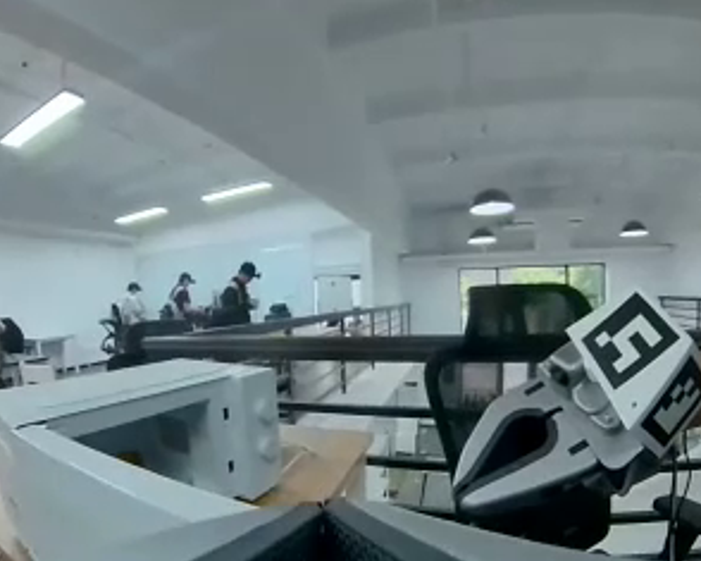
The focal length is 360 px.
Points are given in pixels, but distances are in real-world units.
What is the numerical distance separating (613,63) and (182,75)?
3818mm

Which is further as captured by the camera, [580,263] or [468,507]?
[580,263]

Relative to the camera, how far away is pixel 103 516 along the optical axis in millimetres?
211

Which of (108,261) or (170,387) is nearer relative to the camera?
(170,387)

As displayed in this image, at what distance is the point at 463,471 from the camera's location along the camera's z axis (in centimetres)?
25.1

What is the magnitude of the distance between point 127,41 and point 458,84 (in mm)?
3128

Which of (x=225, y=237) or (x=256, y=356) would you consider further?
(x=225, y=237)

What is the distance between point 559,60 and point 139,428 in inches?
163.81

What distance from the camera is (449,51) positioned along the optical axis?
2.980m

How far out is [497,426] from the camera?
0.262 meters

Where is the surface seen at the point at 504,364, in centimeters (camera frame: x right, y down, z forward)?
(35.8, 18.8, 79.0)

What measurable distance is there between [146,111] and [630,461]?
4251 millimetres

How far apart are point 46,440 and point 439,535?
403 mm

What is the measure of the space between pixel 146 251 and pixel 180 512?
6.215m

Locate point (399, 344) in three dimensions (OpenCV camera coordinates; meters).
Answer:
(0.140, 0.182, 1.009)

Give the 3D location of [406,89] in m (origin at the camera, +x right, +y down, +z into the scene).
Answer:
(0.575, -1.927, 3.451)

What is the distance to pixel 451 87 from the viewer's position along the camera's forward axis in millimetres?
3418

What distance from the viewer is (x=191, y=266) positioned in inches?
212.85

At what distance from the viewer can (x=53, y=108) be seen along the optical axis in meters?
2.230

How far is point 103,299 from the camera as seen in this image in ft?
16.782

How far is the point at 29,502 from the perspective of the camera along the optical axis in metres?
0.294

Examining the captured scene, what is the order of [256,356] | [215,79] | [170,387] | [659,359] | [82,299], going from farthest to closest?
[82,299] > [215,79] > [256,356] > [170,387] > [659,359]

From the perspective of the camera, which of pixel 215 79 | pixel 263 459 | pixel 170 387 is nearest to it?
pixel 170 387
